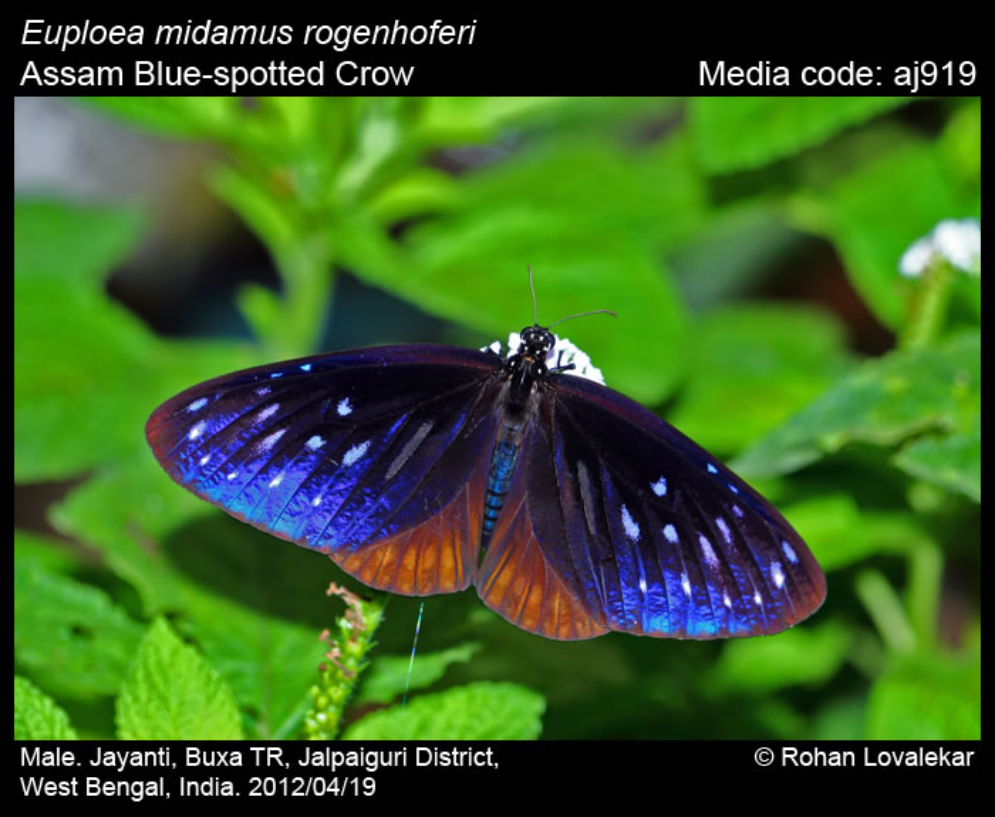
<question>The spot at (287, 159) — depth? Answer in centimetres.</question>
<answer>29.2 centimetres</answer>
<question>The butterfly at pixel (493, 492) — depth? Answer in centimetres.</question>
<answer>23.2 centimetres</answer>
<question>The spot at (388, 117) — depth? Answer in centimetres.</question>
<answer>29.2 centimetres</answer>
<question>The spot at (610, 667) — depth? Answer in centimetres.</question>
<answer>28.5 centimetres</answer>
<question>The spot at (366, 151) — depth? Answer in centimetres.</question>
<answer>29.5 centimetres</answer>
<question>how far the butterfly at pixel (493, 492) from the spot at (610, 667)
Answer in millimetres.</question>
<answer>65 millimetres</answer>
